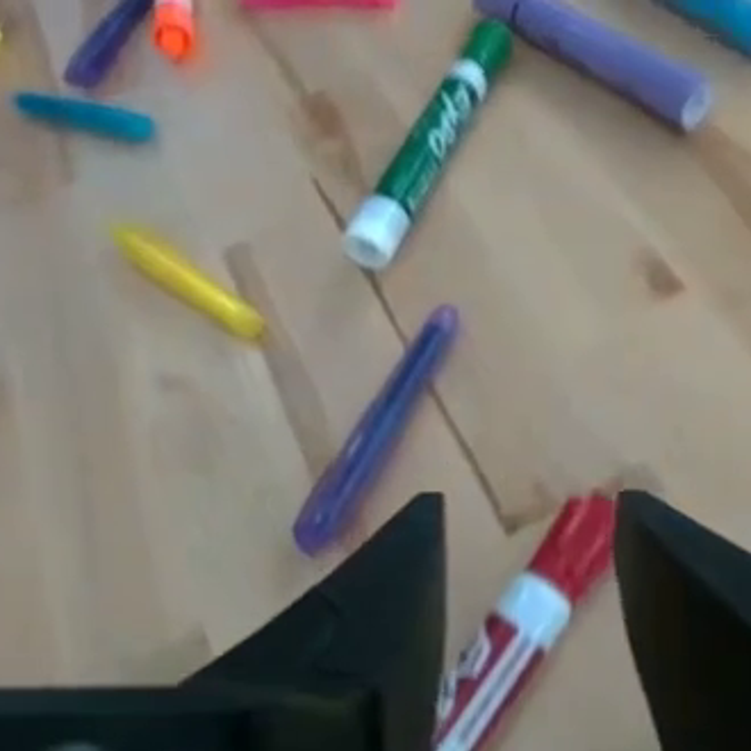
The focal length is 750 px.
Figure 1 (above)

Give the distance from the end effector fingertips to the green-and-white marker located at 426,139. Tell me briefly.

Around 0.20 metres, I'd say.

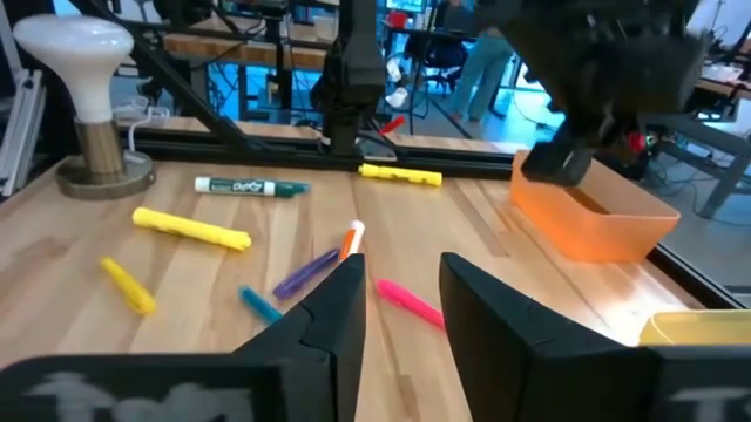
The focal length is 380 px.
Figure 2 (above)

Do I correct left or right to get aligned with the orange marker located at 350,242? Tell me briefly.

Left, judging by the image.

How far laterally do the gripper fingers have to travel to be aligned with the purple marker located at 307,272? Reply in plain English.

For the purple marker located at 307,272: 0.07 metres to the left.

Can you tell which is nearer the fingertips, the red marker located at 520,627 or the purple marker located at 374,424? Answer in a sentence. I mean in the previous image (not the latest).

It would be the red marker.

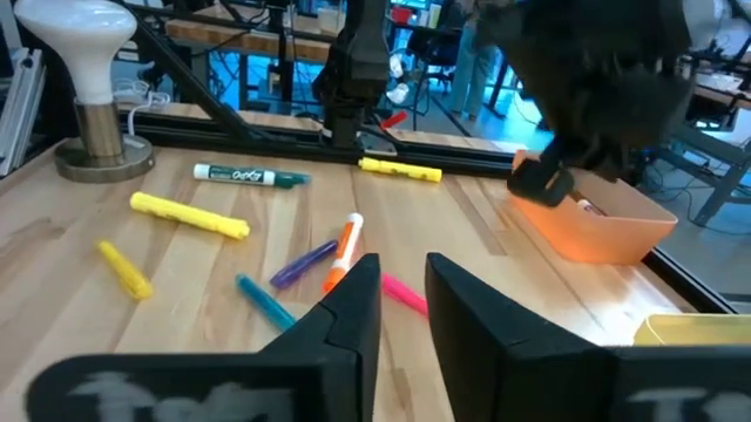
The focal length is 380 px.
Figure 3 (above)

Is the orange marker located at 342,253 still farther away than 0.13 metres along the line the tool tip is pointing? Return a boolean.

True

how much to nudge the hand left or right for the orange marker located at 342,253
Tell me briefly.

About 0.04 metres to the left, I think.

